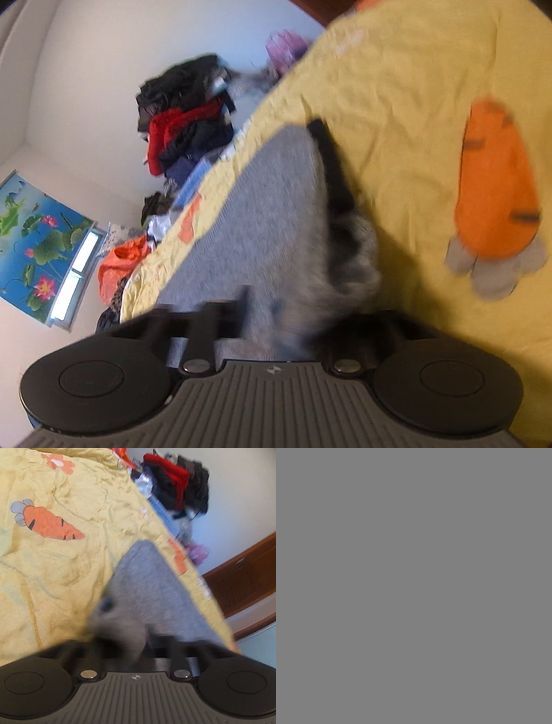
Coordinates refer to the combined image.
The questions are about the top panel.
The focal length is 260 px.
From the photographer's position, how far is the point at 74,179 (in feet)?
7.335

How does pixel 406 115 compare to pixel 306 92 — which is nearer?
pixel 406 115

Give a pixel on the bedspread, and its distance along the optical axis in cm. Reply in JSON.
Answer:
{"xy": [397, 103], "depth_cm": 15.1}

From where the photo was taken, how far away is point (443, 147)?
0.106m

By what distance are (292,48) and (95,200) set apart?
2.459 metres

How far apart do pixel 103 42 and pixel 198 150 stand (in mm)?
1575

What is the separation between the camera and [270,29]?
5.079 feet

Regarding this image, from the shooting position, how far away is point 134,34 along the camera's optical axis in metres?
1.442

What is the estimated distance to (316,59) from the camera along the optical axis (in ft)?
1.091

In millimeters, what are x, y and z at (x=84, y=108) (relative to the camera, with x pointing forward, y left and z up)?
(1812, 1863, 1217)

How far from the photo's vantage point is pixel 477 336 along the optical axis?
0.205 ft

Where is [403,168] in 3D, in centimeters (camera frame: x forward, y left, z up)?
(12.8, -7.3, 3.5)

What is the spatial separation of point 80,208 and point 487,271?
2975 millimetres

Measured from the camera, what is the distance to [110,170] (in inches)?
91.74

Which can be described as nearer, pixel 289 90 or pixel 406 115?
pixel 406 115

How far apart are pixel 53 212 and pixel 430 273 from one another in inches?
114.68

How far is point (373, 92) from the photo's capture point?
18.1cm
